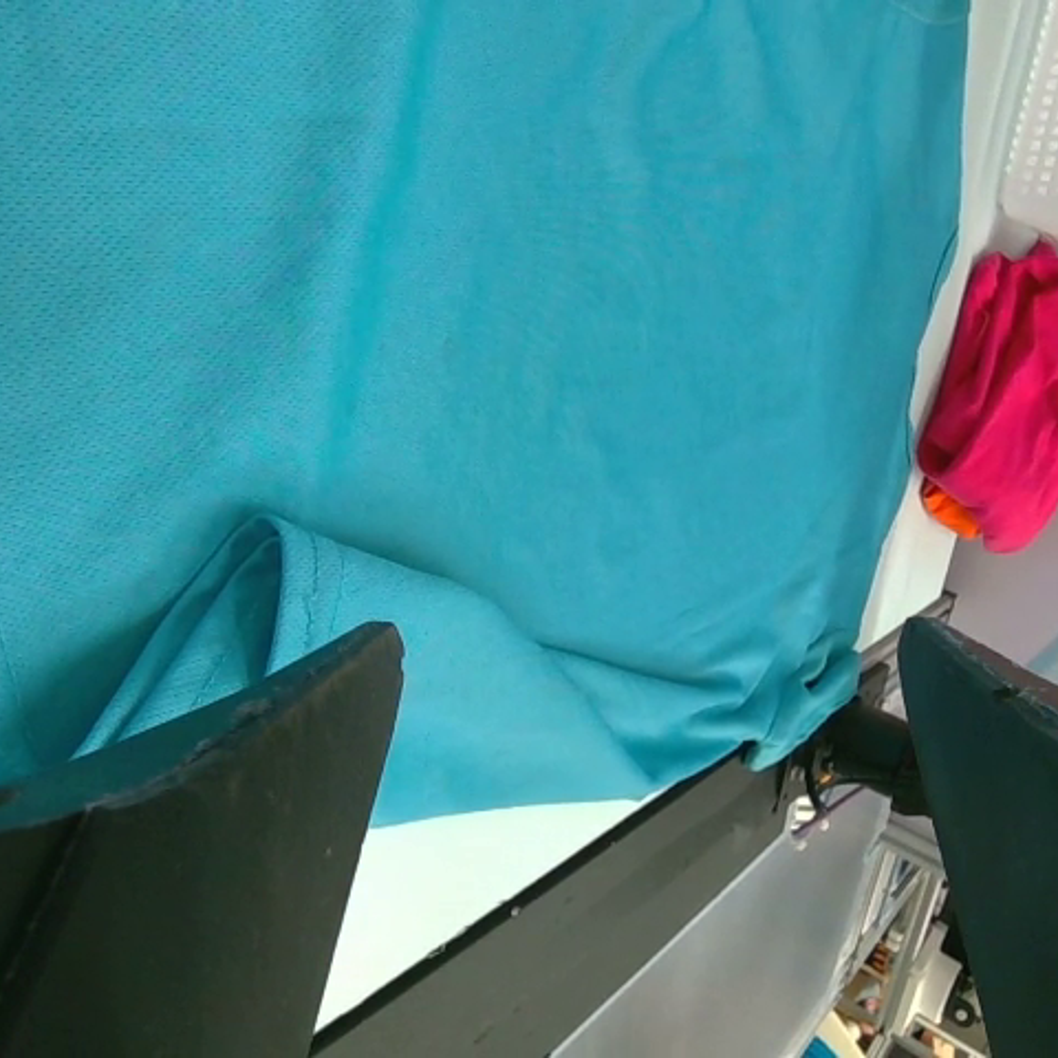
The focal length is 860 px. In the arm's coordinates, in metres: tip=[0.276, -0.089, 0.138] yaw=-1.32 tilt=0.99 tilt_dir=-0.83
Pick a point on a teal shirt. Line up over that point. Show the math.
Teal shirt: pixel (499, 331)
Spot straight below the gripper: (243, 467)
Offset right in the picture ≈ 0.094 m
Offset up in the picture ≈ 0.015 m
Picture right, in the arm's axes = (cos(yaw), sin(yaw)) = (cos(-1.32), sin(-1.32)) = (0.248, -0.969)
Picture up, in the arm's axes = (-sin(yaw), cos(yaw)) = (0.969, 0.248)
Move = offset right × picture right + offset up × picture up = 0.094 × (0.248, -0.969) + 0.015 × (0.969, 0.248) = (0.038, -0.087) m
New position = tip + move = (0.276, -0.089) + (0.038, -0.087) = (0.314, -0.176) m
Length of the move = √(0.038² + (-0.087)²) = 0.095 m
Lined up before the move (within 0.02 m)? 0.095 ≥ 0.02, so no
